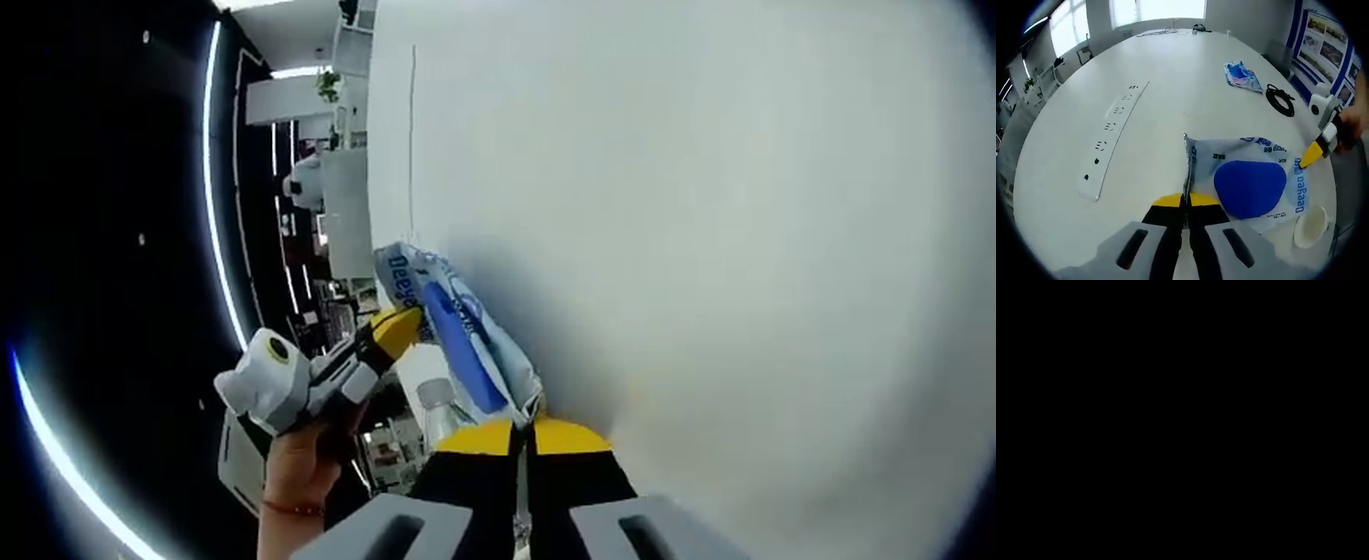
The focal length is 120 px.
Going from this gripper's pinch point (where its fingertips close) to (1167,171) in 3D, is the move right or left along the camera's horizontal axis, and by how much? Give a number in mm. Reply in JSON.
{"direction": "left", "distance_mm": 22}

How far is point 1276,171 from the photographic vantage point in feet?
0.47

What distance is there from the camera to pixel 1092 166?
0.507 ft

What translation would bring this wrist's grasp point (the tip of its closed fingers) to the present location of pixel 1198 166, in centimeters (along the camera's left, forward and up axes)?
(-1.9, 3.6, 1.4)

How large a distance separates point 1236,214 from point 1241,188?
0.109 ft

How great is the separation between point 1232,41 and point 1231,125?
1017mm

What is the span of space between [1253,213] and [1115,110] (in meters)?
0.29

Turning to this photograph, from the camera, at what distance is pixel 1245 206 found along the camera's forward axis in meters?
0.12

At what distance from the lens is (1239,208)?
0.382ft

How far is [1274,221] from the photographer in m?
0.11

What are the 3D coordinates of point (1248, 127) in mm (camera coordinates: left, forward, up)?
(-118, 210, 21)

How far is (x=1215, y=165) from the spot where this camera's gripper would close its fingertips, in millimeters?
58

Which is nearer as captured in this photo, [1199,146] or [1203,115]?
[1199,146]

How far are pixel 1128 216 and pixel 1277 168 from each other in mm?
222

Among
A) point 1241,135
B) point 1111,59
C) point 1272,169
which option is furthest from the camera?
point 1111,59

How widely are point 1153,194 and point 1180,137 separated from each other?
0.308 feet

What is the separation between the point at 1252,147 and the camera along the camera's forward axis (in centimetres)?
17.9

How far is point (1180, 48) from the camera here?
1.518 ft

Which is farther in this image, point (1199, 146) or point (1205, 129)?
point (1205, 129)

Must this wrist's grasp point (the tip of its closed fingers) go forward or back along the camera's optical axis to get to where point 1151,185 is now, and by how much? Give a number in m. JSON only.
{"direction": "forward", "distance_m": 0.025}

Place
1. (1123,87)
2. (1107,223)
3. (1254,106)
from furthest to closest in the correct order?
(1123,87)
(1254,106)
(1107,223)

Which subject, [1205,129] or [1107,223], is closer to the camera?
[1107,223]

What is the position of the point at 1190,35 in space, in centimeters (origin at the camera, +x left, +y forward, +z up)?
(-4.1, 76.0, 86.9)

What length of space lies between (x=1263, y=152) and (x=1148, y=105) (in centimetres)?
23.0

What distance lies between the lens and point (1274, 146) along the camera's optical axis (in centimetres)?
17.2

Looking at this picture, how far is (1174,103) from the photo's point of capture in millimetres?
236

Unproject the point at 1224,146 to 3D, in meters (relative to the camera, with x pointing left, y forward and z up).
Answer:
(-0.057, 0.174, -0.012)
